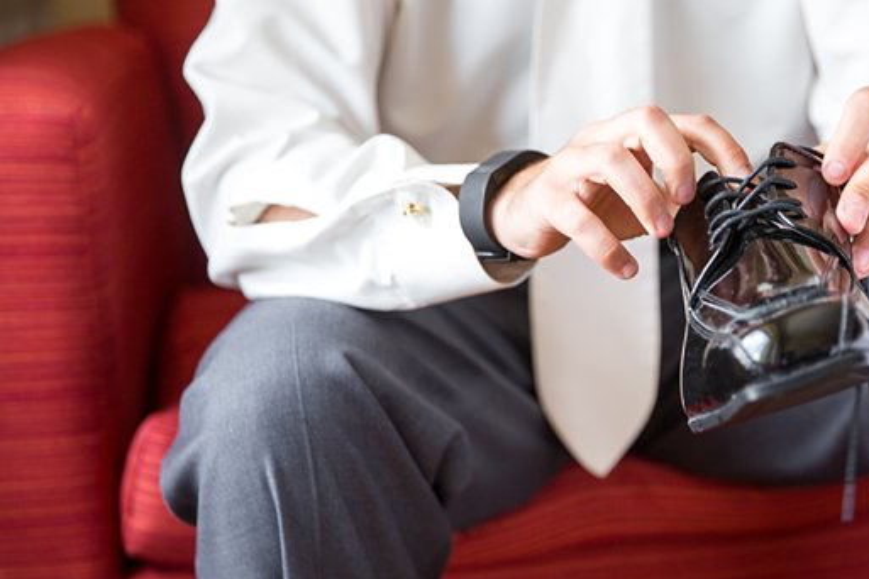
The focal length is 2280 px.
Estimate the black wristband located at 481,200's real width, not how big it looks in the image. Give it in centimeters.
1.7 centimeters
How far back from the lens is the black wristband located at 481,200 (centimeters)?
123.7 centimeters
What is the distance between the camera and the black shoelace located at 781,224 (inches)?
44.9 inches
